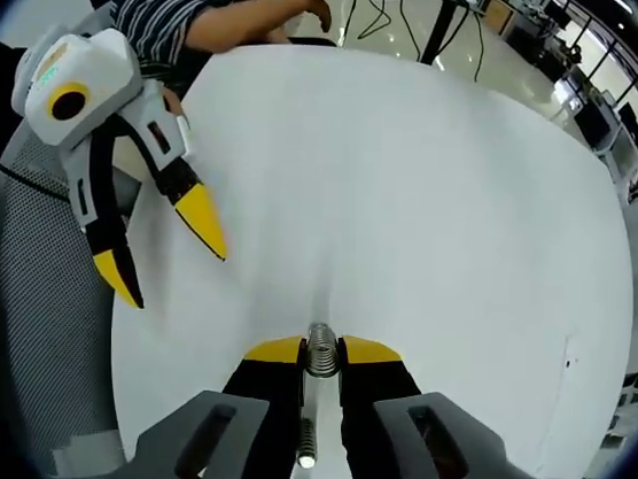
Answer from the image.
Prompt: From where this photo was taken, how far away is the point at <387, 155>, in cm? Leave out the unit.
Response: 24.2

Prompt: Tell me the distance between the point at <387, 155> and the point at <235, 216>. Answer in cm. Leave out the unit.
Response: 16.6

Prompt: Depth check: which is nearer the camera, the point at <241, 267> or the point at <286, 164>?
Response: point at <241, 267>

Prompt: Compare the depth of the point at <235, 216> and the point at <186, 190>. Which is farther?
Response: point at <235, 216>

